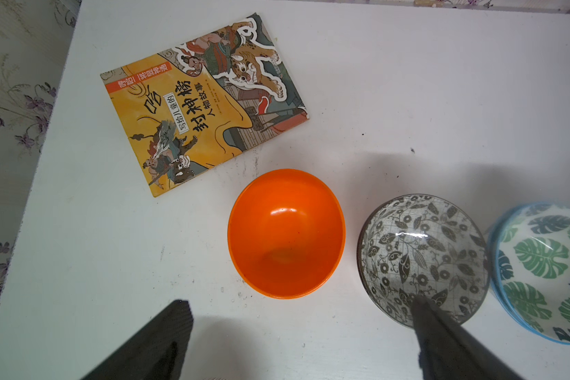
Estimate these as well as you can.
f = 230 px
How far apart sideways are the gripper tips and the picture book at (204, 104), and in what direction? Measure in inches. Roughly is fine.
5 inches to the left
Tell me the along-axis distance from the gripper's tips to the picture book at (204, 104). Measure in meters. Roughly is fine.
Around 0.27 meters
